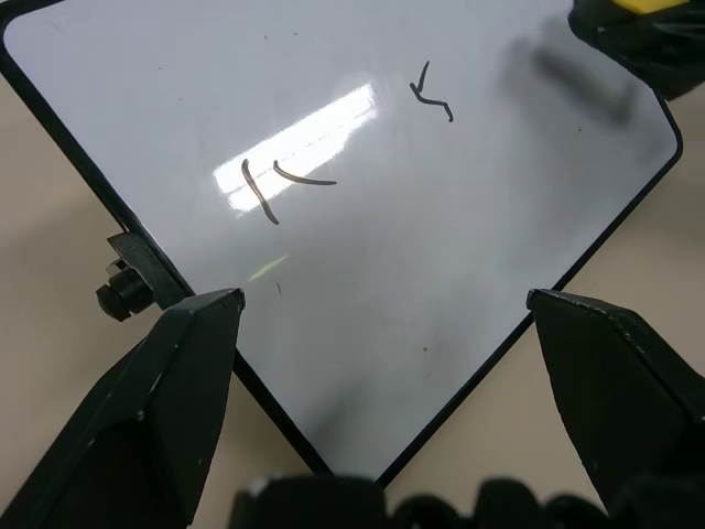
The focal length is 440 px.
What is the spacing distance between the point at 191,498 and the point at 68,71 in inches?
5.02

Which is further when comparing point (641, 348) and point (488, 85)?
point (488, 85)

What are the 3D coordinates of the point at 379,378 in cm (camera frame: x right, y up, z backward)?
(1.0, -4.1, -16.0)

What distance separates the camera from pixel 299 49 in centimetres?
16.1

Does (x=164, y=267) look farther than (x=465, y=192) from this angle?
No

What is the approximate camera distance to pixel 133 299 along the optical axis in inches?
5.10

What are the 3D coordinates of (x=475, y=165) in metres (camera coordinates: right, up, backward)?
(0.053, 0.044, -0.188)

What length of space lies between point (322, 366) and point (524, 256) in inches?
4.12

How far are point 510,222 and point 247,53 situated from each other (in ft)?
0.418

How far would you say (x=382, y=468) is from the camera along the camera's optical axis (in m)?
0.156

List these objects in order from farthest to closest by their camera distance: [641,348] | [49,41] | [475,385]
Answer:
[475,385] > [49,41] > [641,348]

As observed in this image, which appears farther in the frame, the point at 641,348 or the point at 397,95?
the point at 397,95

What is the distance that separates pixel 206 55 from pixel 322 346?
0.108 meters

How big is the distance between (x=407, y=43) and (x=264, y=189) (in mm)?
90

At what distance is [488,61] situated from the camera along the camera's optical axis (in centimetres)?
19.6

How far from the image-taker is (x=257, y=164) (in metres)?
0.151

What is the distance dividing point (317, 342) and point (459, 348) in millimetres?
60

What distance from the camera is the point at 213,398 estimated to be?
82 millimetres

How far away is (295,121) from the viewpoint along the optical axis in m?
0.158

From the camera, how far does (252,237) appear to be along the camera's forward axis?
0.483 feet

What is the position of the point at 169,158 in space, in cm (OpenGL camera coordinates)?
(-5.9, 3.5, -13.9)

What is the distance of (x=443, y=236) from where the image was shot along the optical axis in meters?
0.178

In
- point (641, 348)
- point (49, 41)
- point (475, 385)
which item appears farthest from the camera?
point (475, 385)
